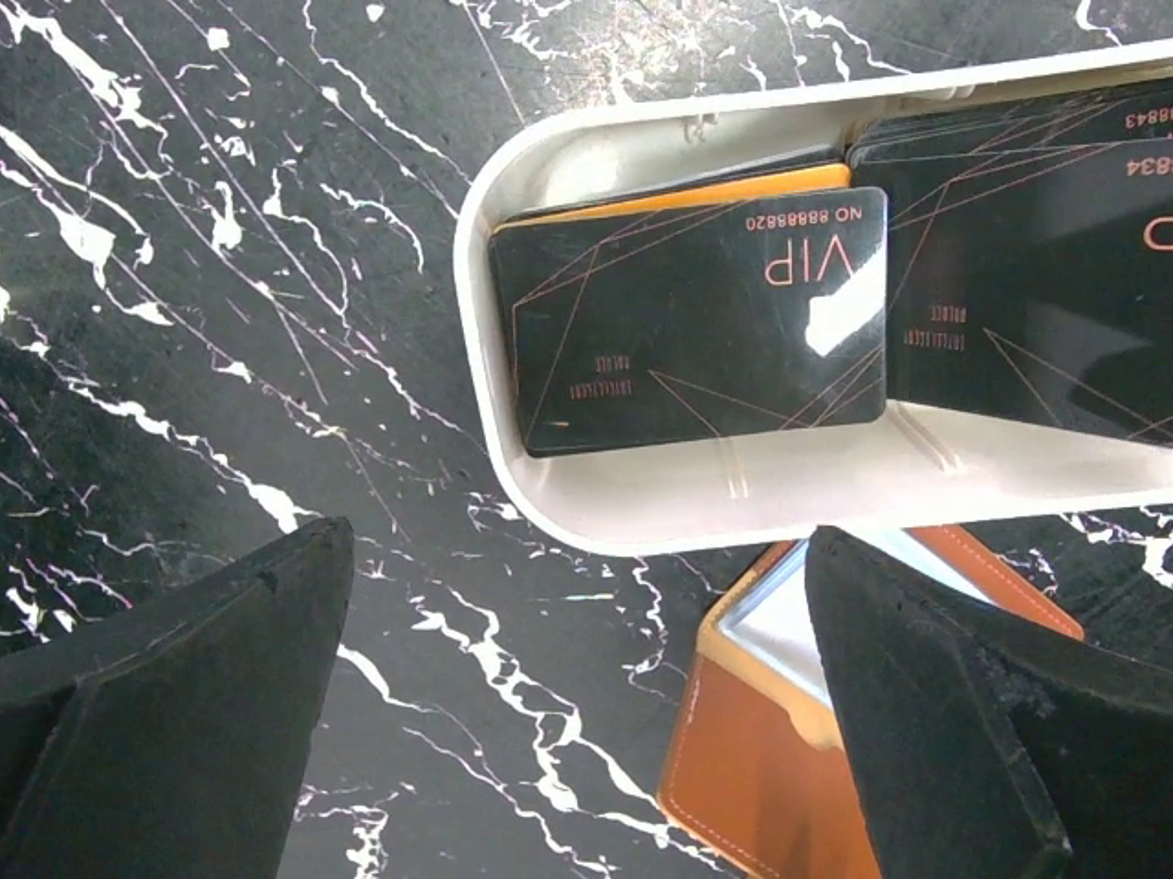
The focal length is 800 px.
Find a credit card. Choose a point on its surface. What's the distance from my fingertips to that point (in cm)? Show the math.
Where the fingertips would meet: pixel (573, 541), depth ~ 14.9 cm
Credit card: pixel (1111, 279), depth ~ 15.4 cm
Forward = object depth - fingertip depth = 15.4 - 14.9 = 0.5 cm
Right of the fingertips ~ 10.5 cm
Down from the fingertips ~ -5.1 cm
Straight-line distance = sqrt(forward**2 + right**2 + down**2) = sqrt(0.5**2 + 10.5**2 + (-5.1)**2) = 11.7 cm
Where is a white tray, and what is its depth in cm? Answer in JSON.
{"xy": [928, 467], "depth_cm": 20.2}
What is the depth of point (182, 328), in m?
0.267
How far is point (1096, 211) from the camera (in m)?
0.152
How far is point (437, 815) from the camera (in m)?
0.339
